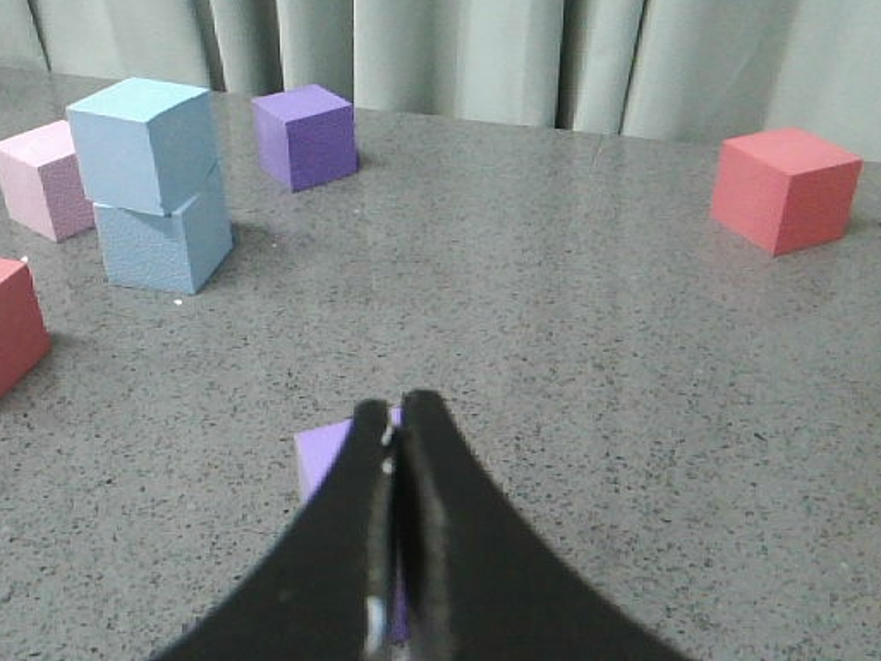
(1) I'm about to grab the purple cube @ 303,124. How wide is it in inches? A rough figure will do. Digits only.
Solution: 3
